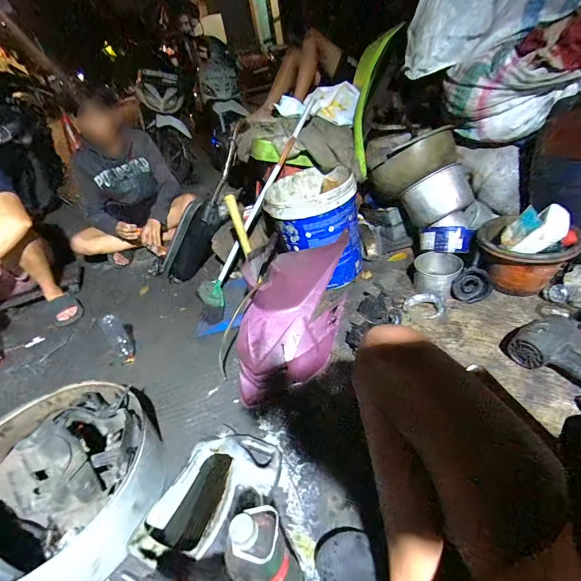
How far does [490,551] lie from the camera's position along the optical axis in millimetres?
372

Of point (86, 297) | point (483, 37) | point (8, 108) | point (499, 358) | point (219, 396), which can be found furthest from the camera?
point (8, 108)

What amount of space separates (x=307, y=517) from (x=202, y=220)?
42.08 inches

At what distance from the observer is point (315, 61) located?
1824mm

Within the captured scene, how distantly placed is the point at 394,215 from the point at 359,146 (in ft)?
0.961

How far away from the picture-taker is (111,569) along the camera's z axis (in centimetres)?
62.3

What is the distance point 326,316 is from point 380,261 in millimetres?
408

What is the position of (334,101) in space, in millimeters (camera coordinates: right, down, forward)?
(166, -719, 1260)

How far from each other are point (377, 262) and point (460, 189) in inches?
14.18

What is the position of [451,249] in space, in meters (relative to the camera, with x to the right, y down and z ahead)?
(0.541, -0.139, 1.112)

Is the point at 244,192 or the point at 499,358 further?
the point at 244,192

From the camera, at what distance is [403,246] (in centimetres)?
132.5

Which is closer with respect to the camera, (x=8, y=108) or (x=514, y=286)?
(x=514, y=286)

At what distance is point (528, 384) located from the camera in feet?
2.540

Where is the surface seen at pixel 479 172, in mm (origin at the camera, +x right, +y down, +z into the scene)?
(647, -404, 1136)

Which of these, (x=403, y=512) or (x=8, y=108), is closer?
(x=403, y=512)

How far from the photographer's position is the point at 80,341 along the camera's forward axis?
125.6 cm

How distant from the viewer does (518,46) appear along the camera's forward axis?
1042 mm

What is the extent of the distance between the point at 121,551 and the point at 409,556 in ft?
1.788

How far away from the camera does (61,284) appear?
1.499 metres

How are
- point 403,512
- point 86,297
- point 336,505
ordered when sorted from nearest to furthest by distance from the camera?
point 403,512, point 336,505, point 86,297

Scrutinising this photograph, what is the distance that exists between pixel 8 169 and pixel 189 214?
5.736 ft

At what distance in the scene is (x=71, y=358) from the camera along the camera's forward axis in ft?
3.780
